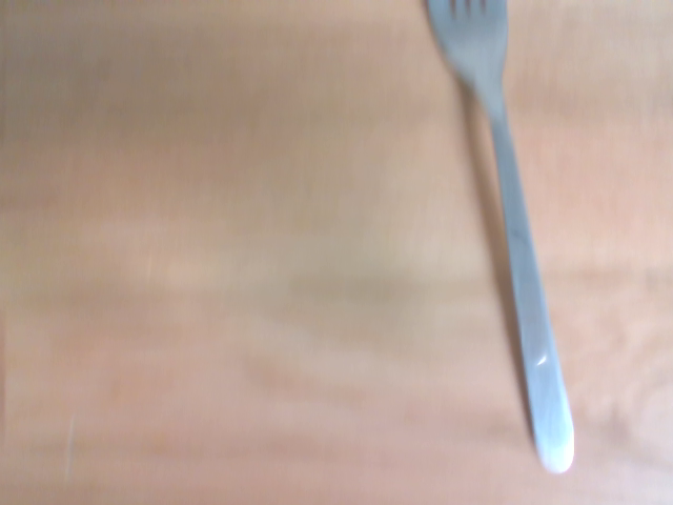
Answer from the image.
Query: What's the range from the camera to the point at (627, 105)? Measure in cm.
Result: 23.5
Query: Find out if the point at (251, 365) is farther than 20cm from the camera
Yes or no?
Result: Yes.
Query: Let me check the distance from the point at (151, 68) to the point at (627, 105). Measure in cm.
Result: 17.6
Query: does the camera sit more than 34cm from the point at (151, 68)
Yes or no?
Result: No.
